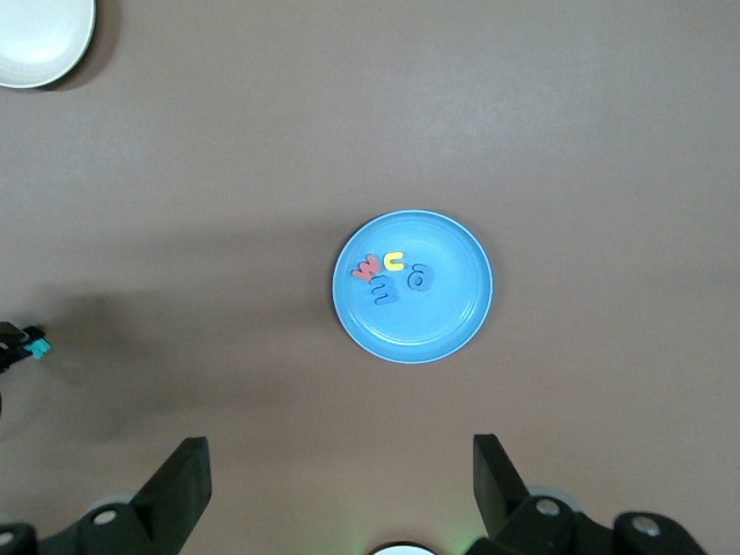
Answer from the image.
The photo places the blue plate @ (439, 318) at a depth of 23 inches.
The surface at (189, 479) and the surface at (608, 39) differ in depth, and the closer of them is the surface at (189, 479).
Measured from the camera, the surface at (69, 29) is 20 inches away.
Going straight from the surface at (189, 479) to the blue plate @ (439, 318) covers 18 inches.
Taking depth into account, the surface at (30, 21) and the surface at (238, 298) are 15 inches apart.
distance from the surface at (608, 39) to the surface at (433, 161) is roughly 9 inches
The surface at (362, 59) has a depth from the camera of 20 inches.
